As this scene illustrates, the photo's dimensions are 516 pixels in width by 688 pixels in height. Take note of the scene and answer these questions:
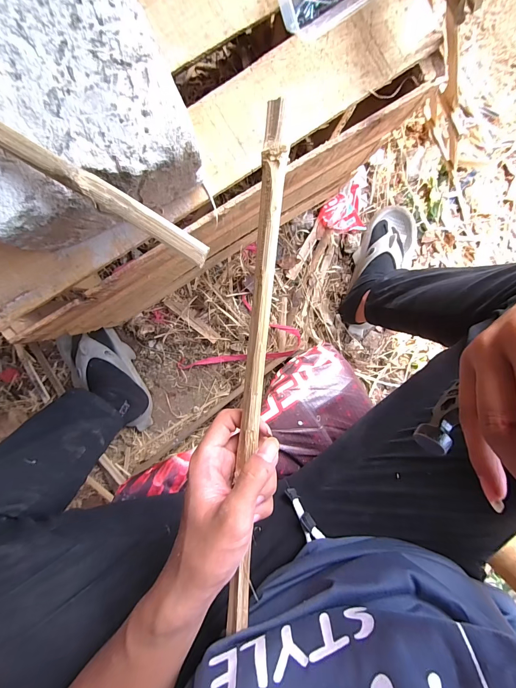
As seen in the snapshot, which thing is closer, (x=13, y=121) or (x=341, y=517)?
(x=13, y=121)

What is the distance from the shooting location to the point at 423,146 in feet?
2.202

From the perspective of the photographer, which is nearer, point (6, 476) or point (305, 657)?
point (305, 657)

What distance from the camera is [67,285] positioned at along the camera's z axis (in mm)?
335

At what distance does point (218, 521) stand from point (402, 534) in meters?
0.241

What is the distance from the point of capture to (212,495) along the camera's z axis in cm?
21.6

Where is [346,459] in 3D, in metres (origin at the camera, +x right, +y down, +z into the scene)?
(0.111, 0.145, 0.374)

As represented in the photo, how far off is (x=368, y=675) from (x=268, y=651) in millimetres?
74

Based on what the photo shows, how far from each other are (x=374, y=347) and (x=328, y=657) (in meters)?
0.629

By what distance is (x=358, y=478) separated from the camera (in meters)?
0.349

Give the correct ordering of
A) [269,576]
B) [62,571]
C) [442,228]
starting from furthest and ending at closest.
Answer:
1. [442,228]
2. [269,576]
3. [62,571]

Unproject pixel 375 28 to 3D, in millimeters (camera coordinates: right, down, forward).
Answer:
(126, -337, 318)

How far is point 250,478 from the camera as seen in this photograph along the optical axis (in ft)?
0.680

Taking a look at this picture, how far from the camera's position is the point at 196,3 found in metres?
0.304

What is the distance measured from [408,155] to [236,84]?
1.754ft

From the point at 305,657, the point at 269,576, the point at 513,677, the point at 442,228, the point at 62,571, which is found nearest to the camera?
the point at 513,677

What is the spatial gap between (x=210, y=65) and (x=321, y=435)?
2.551 ft

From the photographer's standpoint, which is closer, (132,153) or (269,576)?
(132,153)

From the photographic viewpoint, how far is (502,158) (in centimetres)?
68.5

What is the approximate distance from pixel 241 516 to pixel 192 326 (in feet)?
1.664

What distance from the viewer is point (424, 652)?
0.189 m

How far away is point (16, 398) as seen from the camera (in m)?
0.655

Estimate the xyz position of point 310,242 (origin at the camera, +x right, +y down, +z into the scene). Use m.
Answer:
(0.121, -0.232, 0.685)
